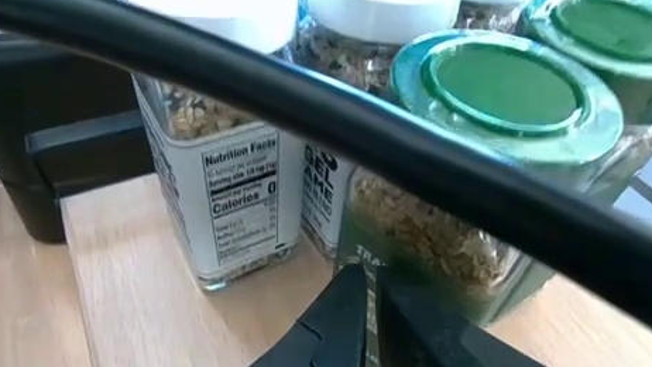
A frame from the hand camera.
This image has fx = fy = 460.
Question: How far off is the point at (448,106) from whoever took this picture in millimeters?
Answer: Approx. 86mm

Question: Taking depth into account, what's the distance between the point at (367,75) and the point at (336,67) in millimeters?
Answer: Approx. 9mm

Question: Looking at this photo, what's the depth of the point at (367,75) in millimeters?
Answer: Approx. 127mm

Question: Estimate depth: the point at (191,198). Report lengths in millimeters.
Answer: Approx. 134mm

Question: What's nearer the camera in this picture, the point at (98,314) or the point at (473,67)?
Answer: The point at (473,67)

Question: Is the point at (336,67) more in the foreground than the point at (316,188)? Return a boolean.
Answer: True

